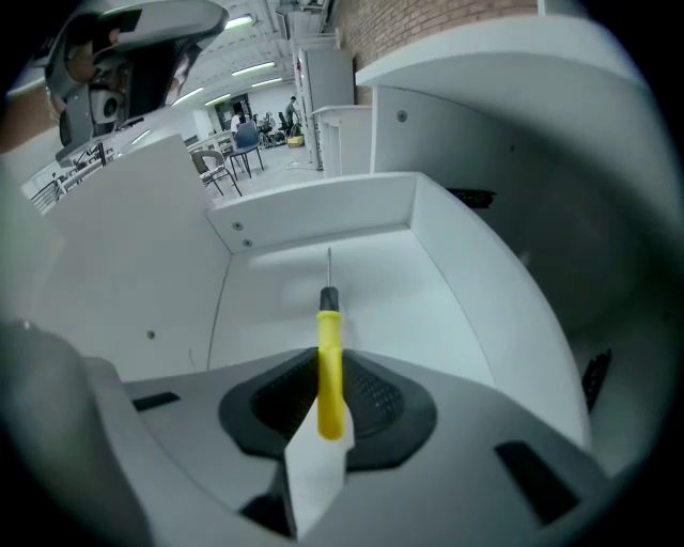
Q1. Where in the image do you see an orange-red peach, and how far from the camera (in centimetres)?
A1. There isn't an orange-red peach in this view.

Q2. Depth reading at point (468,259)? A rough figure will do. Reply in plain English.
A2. The camera sees point (468,259) at a depth of 14 cm.

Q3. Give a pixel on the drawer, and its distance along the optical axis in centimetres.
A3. (428,305), 16 cm

